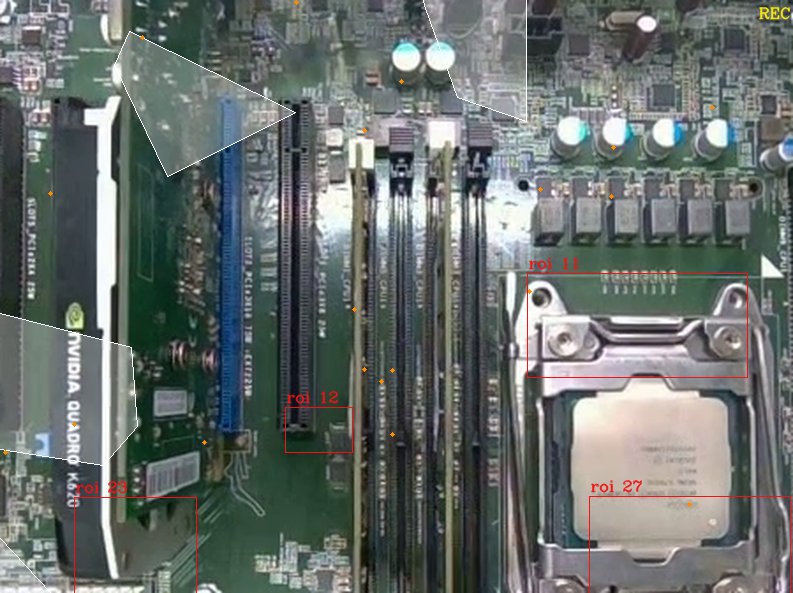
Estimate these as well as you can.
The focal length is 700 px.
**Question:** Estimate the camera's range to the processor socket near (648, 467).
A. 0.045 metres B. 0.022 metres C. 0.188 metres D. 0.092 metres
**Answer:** C.

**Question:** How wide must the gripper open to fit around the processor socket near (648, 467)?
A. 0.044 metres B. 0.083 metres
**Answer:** A.

